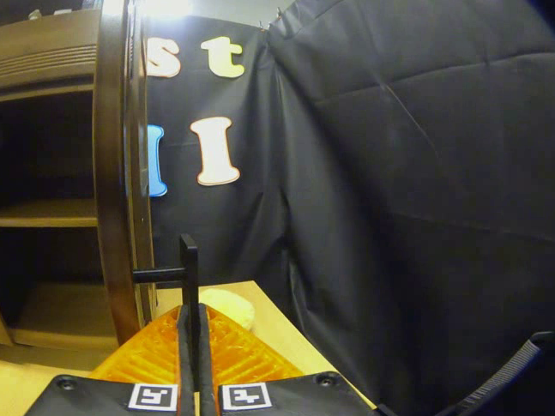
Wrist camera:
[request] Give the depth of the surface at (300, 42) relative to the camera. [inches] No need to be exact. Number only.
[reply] 39
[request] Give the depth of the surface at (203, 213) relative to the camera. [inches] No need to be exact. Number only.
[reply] 47
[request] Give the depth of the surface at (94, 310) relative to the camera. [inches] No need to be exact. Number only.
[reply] 20
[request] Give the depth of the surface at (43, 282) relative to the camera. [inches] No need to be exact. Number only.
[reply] 22
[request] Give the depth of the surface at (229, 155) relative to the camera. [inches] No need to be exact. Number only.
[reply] 48
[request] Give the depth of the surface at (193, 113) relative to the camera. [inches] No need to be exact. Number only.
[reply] 44
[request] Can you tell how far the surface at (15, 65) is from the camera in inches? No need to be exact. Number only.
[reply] 8
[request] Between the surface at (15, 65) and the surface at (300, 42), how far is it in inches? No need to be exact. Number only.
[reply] 43
